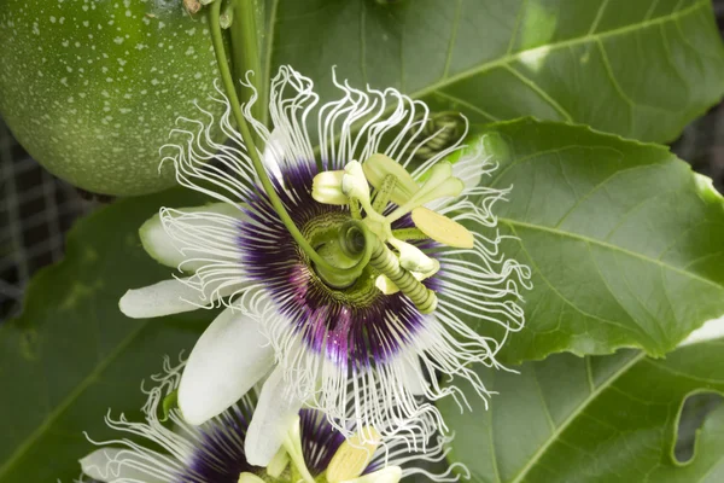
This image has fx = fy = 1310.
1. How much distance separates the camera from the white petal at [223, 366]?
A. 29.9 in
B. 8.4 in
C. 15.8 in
B
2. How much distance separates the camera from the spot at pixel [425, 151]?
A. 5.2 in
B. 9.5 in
B
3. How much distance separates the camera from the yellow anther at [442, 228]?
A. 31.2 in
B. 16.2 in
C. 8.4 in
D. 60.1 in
C
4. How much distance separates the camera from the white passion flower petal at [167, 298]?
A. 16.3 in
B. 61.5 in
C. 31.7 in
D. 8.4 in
D
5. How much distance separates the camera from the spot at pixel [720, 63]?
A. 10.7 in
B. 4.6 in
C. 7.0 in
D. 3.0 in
A
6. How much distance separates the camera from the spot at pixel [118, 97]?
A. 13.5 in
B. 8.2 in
B
